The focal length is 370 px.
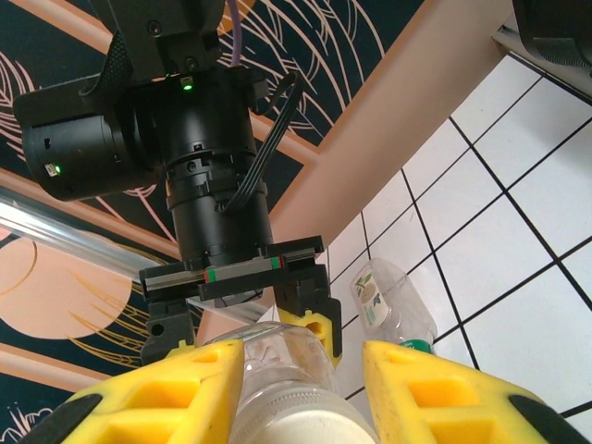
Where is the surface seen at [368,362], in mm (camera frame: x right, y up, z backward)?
(18, -33, -87)

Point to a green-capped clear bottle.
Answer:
[393,301]

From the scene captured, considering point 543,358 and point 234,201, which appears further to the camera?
point 543,358

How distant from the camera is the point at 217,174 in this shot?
0.642 ft

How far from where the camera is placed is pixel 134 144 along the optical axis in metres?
0.203

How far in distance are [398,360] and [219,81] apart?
166mm

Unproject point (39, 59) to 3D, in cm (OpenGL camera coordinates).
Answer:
(-39.1, 25.2, -55.6)

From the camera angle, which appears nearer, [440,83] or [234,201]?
[234,201]

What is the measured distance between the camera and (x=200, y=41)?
16.5 centimetres

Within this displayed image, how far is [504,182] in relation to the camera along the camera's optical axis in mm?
372

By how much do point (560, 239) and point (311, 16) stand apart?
416 mm

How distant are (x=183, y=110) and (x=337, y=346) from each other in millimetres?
156

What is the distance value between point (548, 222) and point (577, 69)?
15.8 centimetres

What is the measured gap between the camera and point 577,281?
268 mm

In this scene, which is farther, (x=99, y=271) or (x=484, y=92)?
(x=99, y=271)

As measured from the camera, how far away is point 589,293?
0.258 m

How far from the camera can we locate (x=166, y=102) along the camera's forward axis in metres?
0.193

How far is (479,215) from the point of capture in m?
0.384
